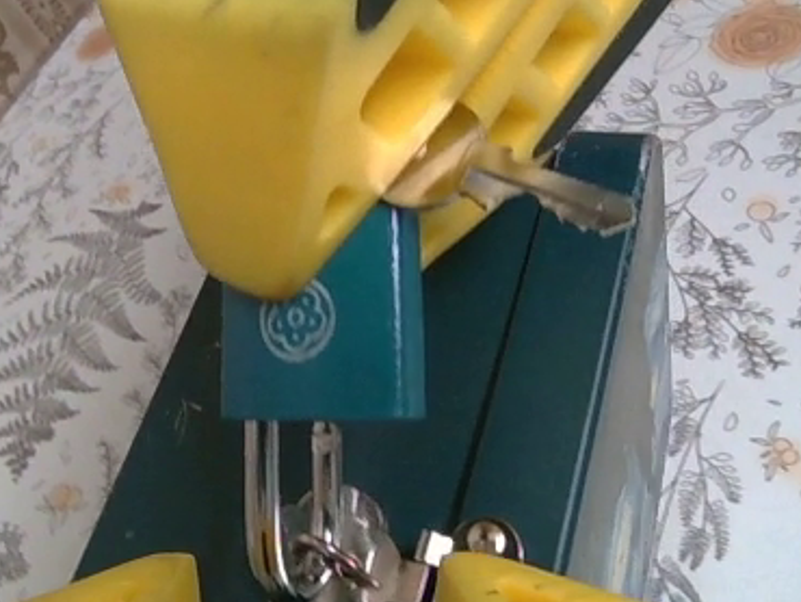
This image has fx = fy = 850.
[request] Would you say the box near (579, 390) is to the left of my fingertips? Return a boolean.
[reply] False
[request] what move in the camera's directions, left/right, up/down and forward/back, gets the metal hasp near (351, 574) to where the box near (579, 390) is?
[reply] 35 mm to the right / 24 mm up / 9 mm forward
